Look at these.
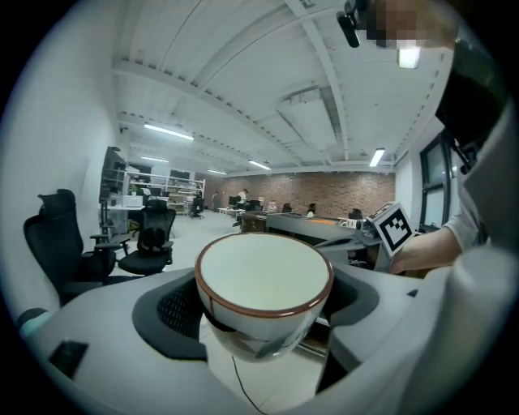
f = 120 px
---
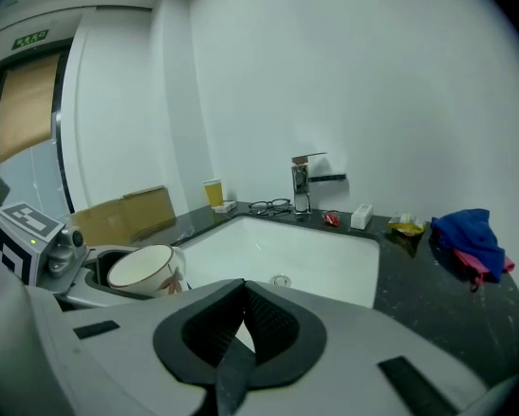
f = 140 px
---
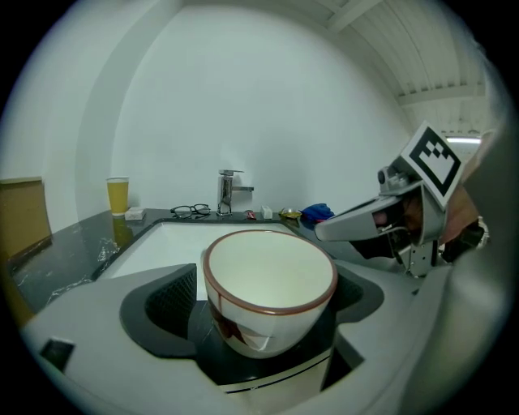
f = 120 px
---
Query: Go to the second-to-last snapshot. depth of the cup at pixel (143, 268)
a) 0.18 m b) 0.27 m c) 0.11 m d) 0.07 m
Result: c) 0.11 m
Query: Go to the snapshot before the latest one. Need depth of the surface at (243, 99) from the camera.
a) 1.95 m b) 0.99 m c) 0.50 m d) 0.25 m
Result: c) 0.50 m
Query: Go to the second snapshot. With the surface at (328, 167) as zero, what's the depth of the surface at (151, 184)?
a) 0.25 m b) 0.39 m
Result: b) 0.39 m
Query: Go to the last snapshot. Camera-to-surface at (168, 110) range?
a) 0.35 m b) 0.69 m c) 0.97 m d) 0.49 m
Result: a) 0.35 m
